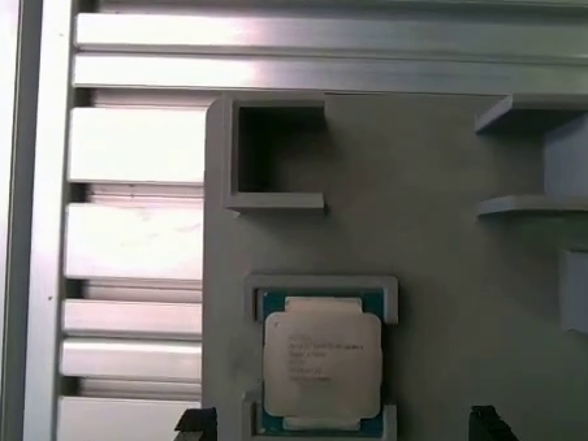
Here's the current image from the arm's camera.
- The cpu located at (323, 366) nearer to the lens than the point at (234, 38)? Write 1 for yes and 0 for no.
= 1
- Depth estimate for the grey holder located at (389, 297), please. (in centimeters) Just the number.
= 18.9
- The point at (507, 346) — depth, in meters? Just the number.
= 0.200
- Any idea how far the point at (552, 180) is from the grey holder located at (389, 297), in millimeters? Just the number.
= 78
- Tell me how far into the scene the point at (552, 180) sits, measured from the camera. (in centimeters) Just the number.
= 19.4
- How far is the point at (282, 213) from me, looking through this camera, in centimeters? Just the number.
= 20.4
